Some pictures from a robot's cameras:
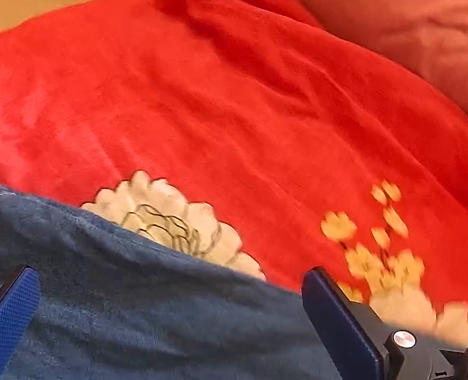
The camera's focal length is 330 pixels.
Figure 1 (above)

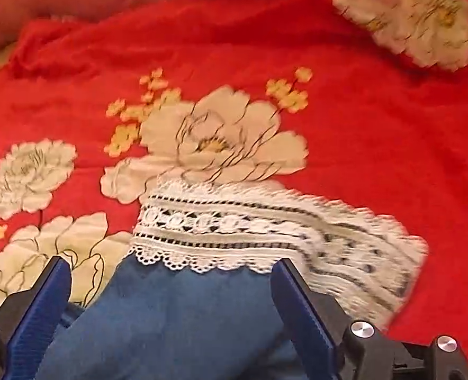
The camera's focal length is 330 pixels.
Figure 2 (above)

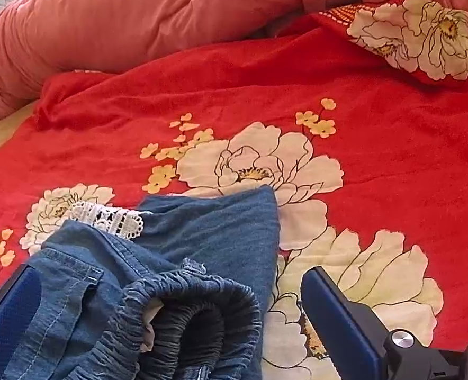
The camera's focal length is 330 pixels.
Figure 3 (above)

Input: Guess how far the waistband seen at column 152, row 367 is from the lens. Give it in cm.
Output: 12.4
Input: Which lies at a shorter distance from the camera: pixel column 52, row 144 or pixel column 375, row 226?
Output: pixel column 375, row 226
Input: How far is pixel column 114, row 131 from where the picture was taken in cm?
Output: 41.6
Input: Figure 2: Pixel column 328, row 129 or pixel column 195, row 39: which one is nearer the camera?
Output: pixel column 328, row 129
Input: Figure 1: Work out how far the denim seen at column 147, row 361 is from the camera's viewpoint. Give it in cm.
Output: 12.4
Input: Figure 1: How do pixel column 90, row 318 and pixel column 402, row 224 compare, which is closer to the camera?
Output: pixel column 90, row 318
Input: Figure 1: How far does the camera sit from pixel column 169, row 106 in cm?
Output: 22.6
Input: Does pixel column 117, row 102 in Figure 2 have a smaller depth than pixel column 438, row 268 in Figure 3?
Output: nope
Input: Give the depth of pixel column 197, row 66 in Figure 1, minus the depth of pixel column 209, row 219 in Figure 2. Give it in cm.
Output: 5.1
